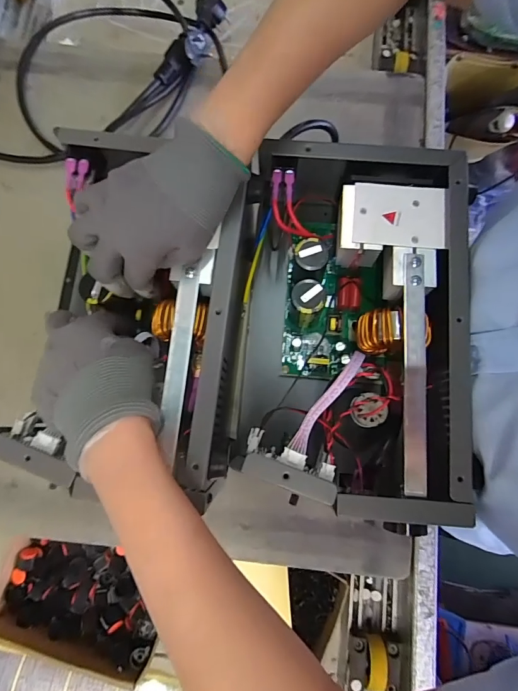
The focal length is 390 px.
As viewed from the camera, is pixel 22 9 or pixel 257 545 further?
pixel 22 9

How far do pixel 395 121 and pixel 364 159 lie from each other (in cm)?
24.2

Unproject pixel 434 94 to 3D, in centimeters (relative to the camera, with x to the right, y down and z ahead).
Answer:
(22.2, -31.8, 49.6)

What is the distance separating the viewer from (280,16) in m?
0.260

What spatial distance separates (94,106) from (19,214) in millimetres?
170

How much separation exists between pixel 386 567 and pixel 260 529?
5.15 inches

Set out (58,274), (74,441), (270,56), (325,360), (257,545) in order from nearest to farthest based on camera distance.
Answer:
1. (74,441)
2. (270,56)
3. (325,360)
4. (257,545)
5. (58,274)

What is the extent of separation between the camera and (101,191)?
0.900 ft

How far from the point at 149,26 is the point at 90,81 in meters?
0.175

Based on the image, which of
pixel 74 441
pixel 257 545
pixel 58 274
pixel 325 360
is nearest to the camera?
pixel 74 441

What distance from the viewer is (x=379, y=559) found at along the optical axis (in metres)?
0.395

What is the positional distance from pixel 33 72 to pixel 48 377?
472 millimetres

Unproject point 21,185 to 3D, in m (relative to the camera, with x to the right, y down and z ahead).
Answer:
(-0.291, -0.196, 0.480)

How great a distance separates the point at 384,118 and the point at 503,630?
1195 mm

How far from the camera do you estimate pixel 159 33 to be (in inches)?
23.94

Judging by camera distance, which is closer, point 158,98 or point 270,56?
point 270,56

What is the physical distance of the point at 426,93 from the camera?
1.640 ft

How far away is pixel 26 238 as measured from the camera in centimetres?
48.1

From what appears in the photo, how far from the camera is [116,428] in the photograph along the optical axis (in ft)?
0.757

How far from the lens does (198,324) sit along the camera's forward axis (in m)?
0.315

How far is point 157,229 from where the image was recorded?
10.25 inches

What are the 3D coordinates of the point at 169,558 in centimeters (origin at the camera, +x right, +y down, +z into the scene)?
(-4.8, 11.5, 21.1)

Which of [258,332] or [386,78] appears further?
[386,78]
